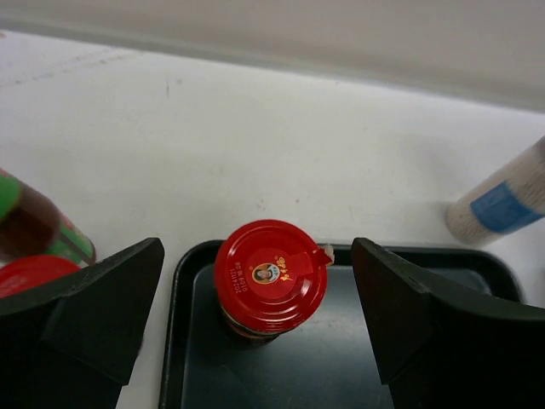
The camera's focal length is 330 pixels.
[request] Which of the two, the white cylinder located at (506, 204) or the red-lidded jar located at (271, 272), is closer to the fingers of the gripper?
[reply] My pick is the red-lidded jar.
[request] Which of the two, the sauce bottle located at (35, 227) or the black tray located at (318, 365), is closer to the fingers of the gripper?
[reply] My pick is the sauce bottle.
